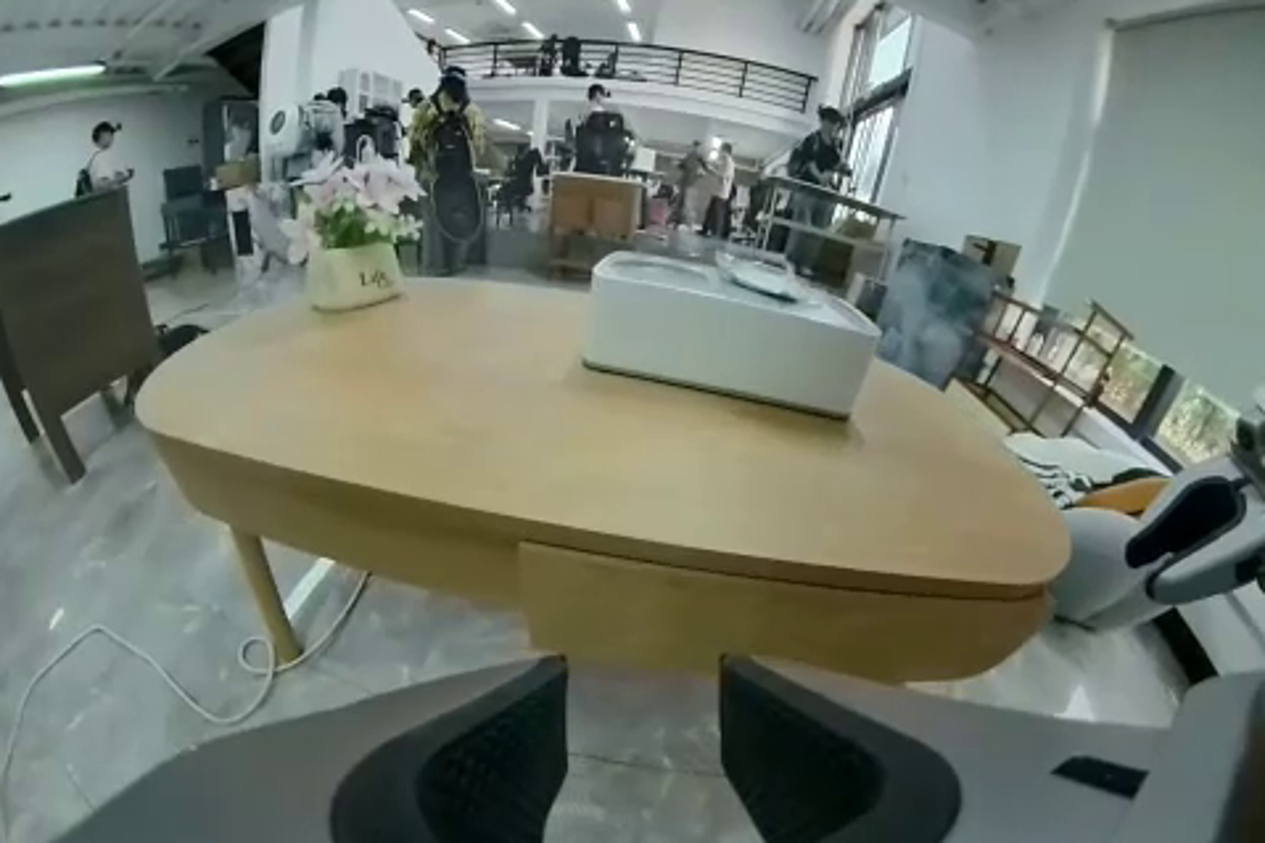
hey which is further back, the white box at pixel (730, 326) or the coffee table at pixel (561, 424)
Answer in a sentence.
Checking the white box at pixel (730, 326) against the coffee table at pixel (561, 424), the farther from the camera turns out to be the white box.
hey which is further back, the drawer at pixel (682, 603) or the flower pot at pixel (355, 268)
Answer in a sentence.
Checking the drawer at pixel (682, 603) against the flower pot at pixel (355, 268), the farther from the camera turns out to be the flower pot.
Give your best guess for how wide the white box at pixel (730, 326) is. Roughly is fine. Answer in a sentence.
The width of the white box at pixel (730, 326) is 9 centimetres.
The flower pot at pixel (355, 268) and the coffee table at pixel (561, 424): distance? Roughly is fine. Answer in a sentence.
The flower pot at pixel (355, 268) and the coffee table at pixel (561, 424) are 41 centimetres apart.
